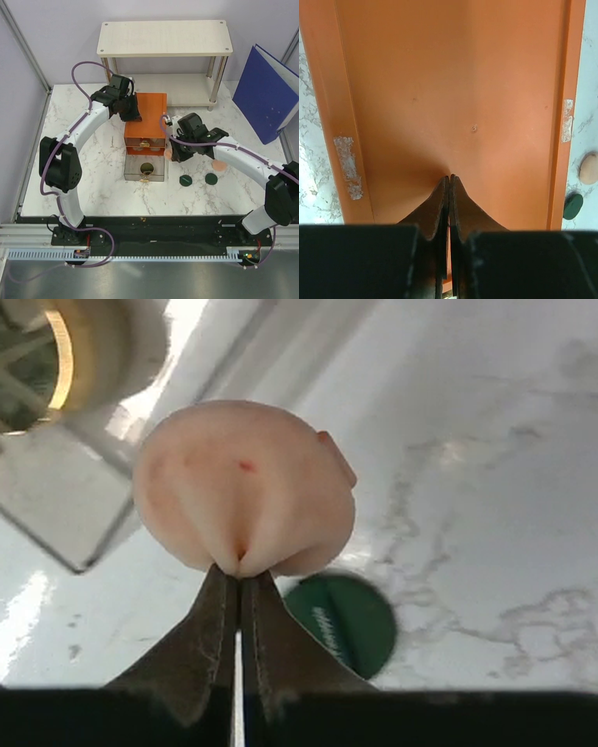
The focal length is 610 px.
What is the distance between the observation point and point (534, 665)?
10.05 inches

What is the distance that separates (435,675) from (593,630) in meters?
0.06

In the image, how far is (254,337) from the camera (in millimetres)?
232

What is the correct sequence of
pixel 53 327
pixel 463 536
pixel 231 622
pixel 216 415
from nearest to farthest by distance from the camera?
pixel 231 622
pixel 216 415
pixel 53 327
pixel 463 536

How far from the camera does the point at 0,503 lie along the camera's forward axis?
27.3cm

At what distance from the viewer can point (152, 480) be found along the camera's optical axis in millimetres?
133

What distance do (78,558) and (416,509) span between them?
0.501ft

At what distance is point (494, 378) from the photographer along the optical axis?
0.732 ft

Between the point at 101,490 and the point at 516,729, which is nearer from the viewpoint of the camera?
the point at 516,729

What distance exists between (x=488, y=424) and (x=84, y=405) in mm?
149

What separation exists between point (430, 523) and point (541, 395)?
6.2 centimetres

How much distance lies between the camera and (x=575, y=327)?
0.701 ft

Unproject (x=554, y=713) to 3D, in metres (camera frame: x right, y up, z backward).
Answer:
(0.014, -0.011, -0.035)

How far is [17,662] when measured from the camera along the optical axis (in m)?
0.30

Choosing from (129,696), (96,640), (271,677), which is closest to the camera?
(129,696)

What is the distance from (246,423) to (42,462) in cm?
16.9

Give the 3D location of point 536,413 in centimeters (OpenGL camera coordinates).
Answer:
(8.5, 4.0, -22.5)

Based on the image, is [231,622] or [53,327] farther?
[53,327]

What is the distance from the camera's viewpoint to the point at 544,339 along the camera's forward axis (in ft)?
0.71

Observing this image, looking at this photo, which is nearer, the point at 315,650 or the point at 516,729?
the point at 516,729

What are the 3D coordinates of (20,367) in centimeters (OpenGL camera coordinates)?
(-9.3, 5.2, -19.3)

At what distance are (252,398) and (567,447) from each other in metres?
0.12

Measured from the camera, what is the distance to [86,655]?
29.2 cm
